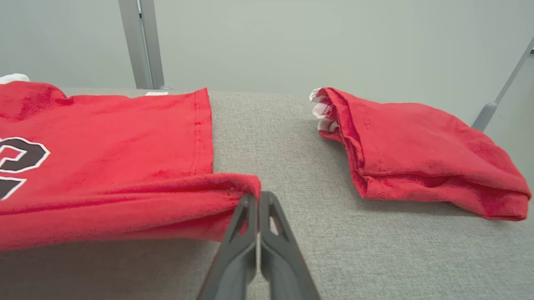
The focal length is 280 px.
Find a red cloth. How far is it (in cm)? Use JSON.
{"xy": [424, 159], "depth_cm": 21.5}
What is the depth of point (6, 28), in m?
0.58
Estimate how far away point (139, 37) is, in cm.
62.7
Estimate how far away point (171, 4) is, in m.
0.60
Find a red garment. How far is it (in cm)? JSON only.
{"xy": [31, 166], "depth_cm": 21.7}
